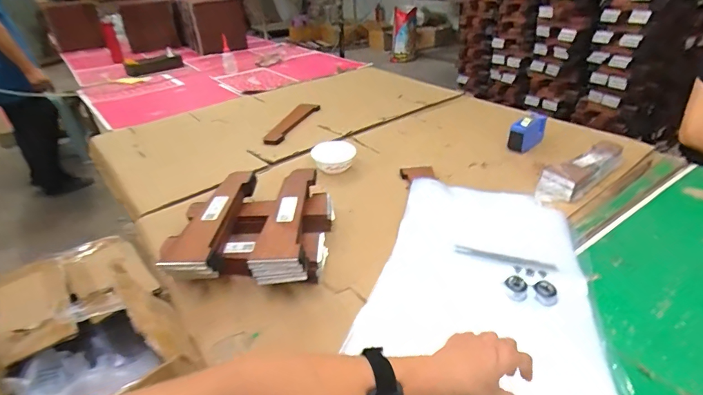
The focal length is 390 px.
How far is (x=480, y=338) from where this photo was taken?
0.47 metres

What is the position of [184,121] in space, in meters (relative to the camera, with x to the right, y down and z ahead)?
(-0.551, -0.250, 1.301)

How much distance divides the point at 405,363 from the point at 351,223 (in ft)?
1.50

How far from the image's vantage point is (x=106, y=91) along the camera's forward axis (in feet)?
5.48

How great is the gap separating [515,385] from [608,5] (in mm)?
1637

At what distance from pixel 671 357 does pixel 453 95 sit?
3.369 feet

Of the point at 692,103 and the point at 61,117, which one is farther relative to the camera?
the point at 61,117

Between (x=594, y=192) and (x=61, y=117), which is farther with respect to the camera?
(x=61, y=117)

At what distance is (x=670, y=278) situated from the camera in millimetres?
661

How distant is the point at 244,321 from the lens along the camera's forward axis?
0.64 metres

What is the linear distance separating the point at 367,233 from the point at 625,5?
1.46 m

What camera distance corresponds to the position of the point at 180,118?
1.33m

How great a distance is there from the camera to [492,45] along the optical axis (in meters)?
2.01

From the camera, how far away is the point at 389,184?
0.95 meters

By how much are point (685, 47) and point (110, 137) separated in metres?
2.14

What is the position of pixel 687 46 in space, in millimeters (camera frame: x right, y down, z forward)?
(1329, -597, 1558)

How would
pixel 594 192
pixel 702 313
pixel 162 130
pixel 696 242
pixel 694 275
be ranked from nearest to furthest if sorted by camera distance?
pixel 702 313, pixel 694 275, pixel 696 242, pixel 594 192, pixel 162 130

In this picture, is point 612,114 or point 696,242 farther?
point 612,114

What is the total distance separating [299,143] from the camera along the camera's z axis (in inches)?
46.09

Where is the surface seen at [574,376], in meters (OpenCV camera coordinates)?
(0.295, 0.237, 0.522)

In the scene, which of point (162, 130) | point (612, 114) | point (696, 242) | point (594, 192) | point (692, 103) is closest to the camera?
point (696, 242)

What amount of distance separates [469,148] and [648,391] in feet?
2.27

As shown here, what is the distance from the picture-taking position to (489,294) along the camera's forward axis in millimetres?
642
